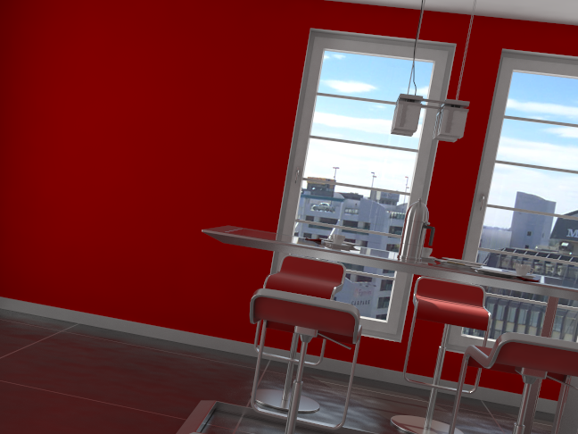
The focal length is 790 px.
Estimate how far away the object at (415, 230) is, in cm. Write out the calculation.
Edges: (420, 199), (408, 261)
Actual size ≈ 29.2 cm
Size in pixels = √((420 - 408)² + (261 - 199)²) = 63 px
Depth = focal length · actual size / size in pixels = 790 · 29.2 / 63 = 366.2 cm
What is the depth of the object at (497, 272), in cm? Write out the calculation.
Edges: (473, 268), (527, 276)
Actual size ≈ 23.7 cm
Size in pixels = √((527 - 473)² + (276 - 268)²) = 55 px
Depth = focal length · actual size / size in pixels = 790 · 23.7 / 55 = 340.4 cm
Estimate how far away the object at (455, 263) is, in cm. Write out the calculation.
Edges: (433, 259), (483, 266)
Actual size ≈ 23.5 cm
Size in pixels = √((483 - 433)² + (266 - 259)²) = 50 px
Depth = focal length · actual size / size in pixels = 790 · 23.5 / 50 = 371.3 cm
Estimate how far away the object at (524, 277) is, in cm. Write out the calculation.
Edges: (512, 276), (539, 277)
Actual size ≈ 12.0 cm
Size in pixels = √((539 - 512)² + (277 - 276)²) = 27 px
Depth = focal length · actual size / size in pixels = 790 · 12.0 / 27 = 351.1 cm
